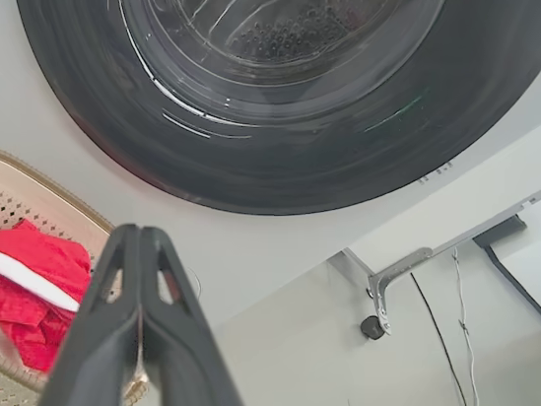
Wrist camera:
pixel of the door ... (512, 11)
